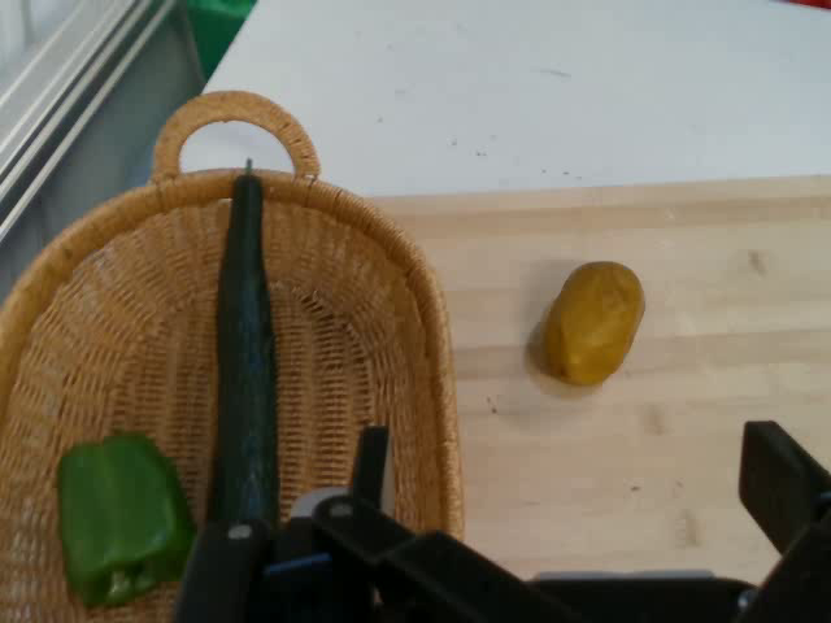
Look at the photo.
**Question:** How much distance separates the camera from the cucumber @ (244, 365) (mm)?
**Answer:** That's 455 millimeters.

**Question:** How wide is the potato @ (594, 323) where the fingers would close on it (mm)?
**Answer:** 57 millimeters or so.

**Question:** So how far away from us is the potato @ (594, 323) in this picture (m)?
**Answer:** About 0.498 meters.

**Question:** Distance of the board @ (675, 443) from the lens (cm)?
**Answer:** Roughly 51.6 centimeters.

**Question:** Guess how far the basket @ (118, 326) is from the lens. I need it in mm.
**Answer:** Looks like 523 millimeters.

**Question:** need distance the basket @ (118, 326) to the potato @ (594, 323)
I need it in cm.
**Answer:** I'd say 31.0 centimeters.

